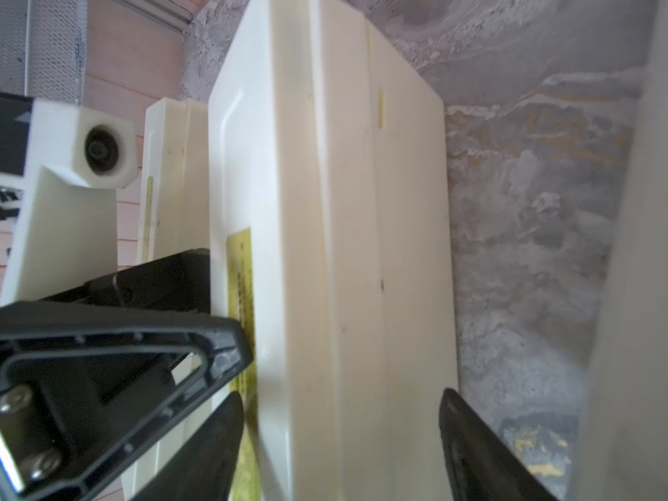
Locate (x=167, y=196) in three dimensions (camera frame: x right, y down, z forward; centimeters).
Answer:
(-11.8, -3.6, 20.4)

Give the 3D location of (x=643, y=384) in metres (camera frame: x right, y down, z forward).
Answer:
(0.102, 0.041, 0.088)

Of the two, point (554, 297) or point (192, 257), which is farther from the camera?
point (192, 257)

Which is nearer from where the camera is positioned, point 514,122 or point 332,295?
point 332,295

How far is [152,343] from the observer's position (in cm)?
9.4

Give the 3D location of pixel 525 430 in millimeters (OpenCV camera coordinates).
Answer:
(79, 69, 113)

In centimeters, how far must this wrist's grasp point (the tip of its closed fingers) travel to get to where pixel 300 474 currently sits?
2.6

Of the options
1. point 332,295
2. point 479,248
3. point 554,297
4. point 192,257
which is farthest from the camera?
point 192,257

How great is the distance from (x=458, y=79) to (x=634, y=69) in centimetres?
6.4

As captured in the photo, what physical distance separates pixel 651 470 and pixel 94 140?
232 mm

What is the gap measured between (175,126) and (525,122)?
0.711ft

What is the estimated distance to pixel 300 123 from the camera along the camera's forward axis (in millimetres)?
78

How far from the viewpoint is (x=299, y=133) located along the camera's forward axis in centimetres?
7.8

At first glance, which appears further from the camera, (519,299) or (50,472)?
(519,299)

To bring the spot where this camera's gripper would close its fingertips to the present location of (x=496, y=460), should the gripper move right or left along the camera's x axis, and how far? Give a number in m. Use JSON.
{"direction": "right", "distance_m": 0.033}

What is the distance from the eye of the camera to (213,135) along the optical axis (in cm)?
12.6

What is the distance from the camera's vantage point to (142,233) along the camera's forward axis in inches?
8.95

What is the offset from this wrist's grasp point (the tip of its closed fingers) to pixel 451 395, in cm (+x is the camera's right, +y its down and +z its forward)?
(3.3, -0.7, -0.8)

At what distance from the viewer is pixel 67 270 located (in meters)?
0.125

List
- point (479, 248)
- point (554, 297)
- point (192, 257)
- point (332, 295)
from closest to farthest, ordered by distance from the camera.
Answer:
point (332, 295) < point (554, 297) < point (479, 248) < point (192, 257)

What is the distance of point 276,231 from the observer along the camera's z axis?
7.5cm

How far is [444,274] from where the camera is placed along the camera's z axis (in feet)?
0.420

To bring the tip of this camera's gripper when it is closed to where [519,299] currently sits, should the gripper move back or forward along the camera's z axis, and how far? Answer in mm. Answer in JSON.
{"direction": "forward", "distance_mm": 19}

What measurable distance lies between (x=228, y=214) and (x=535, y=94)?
0.431 feet

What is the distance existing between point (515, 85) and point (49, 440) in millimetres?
201

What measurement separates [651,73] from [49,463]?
0.214 meters

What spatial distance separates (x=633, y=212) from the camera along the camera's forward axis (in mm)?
90
